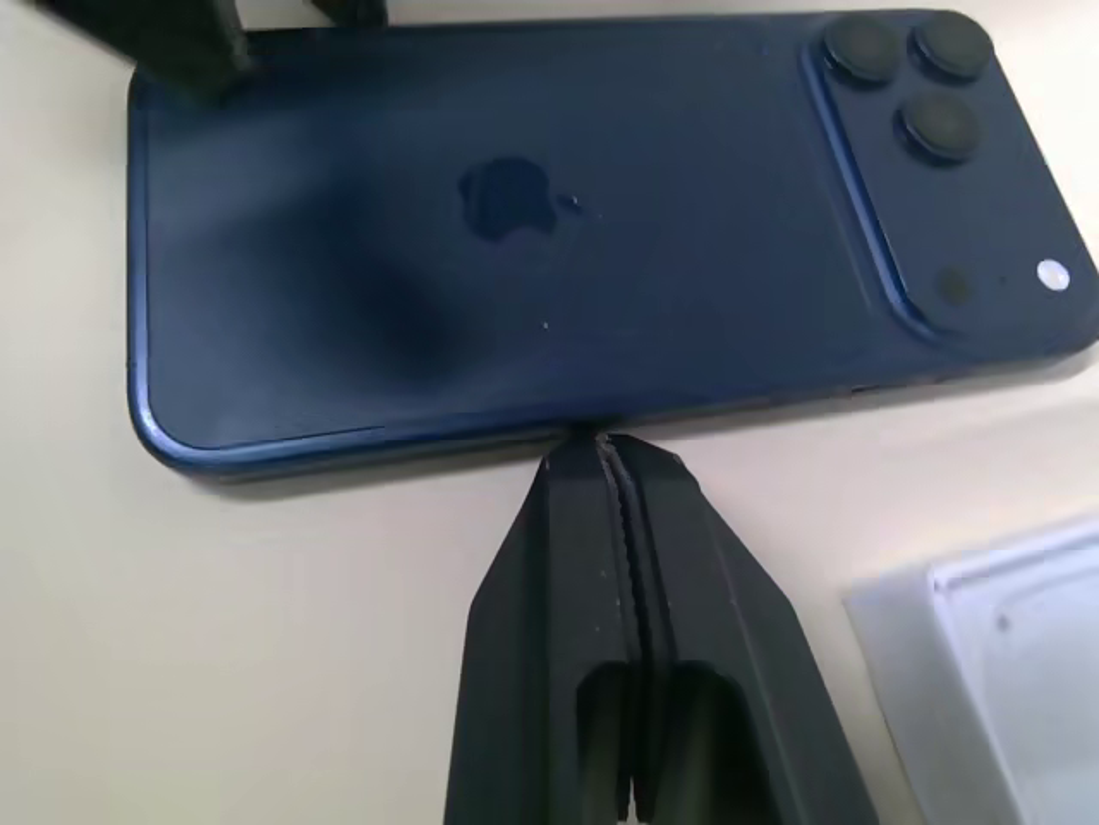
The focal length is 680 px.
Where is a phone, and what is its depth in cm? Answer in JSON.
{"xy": [449, 236], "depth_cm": 9.9}
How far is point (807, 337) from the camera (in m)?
0.104
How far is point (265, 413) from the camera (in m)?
0.089
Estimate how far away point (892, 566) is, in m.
0.102
